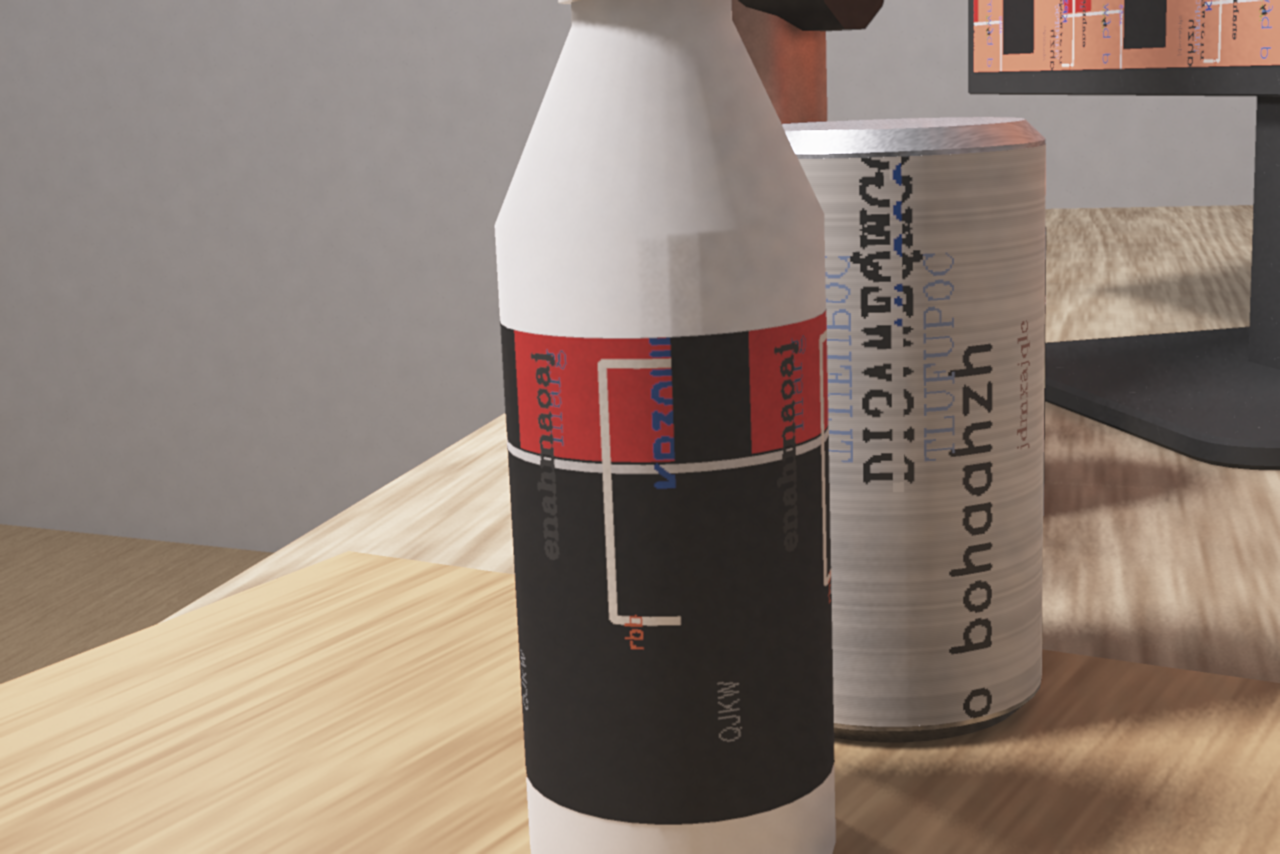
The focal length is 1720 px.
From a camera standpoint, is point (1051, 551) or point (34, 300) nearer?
point (1051, 551)

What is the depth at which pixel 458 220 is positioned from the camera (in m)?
3.37

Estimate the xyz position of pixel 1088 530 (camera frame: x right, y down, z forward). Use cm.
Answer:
(13.0, 3.0, 49.8)

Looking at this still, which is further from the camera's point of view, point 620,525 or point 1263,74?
point 1263,74

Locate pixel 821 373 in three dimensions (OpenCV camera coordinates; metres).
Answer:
(0.030, -0.009, 0.280)

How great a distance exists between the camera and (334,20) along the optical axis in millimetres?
3403

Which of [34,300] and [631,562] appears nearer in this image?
[631,562]

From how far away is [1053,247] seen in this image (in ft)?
4.06

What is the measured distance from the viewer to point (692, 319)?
0.856ft

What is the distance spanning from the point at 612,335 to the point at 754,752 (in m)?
0.07

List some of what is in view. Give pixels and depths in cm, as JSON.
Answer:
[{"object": "can", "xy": [933, 418], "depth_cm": 32.8}]

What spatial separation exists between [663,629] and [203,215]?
3.53 m

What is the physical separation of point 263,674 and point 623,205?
0.19 meters

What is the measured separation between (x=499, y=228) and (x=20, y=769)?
163 millimetres

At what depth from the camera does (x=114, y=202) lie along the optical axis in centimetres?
374.1

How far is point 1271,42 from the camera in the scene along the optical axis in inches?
25.57

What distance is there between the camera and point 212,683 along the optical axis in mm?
397

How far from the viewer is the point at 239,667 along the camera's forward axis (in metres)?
0.41
